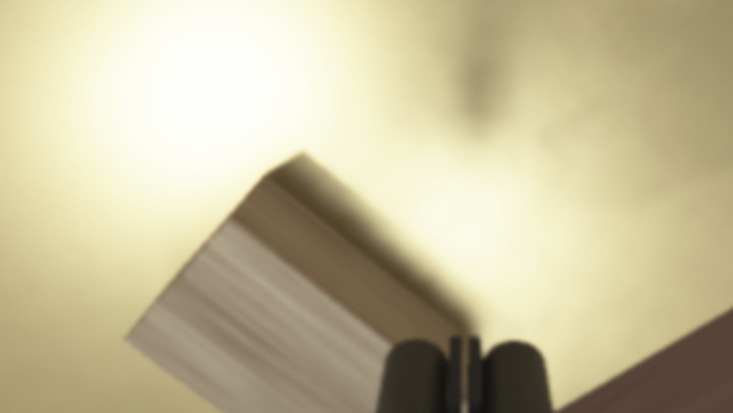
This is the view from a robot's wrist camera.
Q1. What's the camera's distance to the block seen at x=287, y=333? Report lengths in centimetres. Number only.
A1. 17.2

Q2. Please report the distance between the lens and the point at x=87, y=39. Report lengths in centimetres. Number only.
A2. 18.1

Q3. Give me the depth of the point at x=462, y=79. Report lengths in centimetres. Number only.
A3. 17.2

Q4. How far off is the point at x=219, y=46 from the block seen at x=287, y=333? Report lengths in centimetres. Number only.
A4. 6.6

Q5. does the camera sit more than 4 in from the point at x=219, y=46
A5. yes

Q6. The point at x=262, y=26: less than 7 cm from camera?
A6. no

